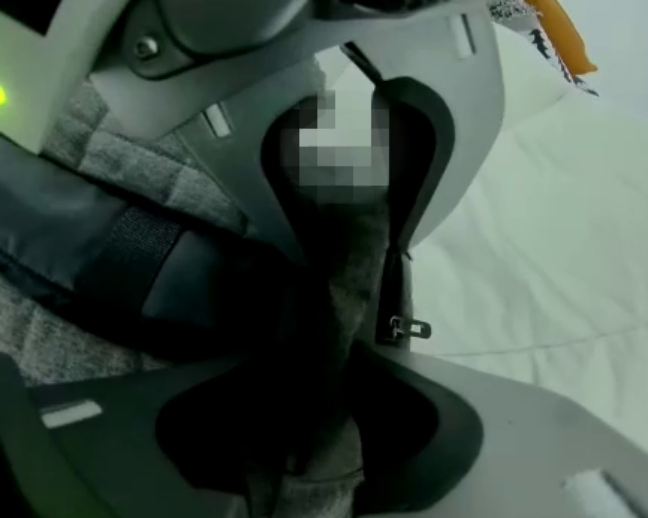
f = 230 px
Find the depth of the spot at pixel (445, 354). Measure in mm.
144 mm.

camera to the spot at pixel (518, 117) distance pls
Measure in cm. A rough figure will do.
15 cm.

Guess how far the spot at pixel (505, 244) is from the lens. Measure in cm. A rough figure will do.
14 cm.

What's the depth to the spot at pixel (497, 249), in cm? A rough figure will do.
14 cm.

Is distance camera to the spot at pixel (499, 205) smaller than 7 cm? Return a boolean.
False

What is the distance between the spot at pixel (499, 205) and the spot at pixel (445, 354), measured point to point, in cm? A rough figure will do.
12 cm.

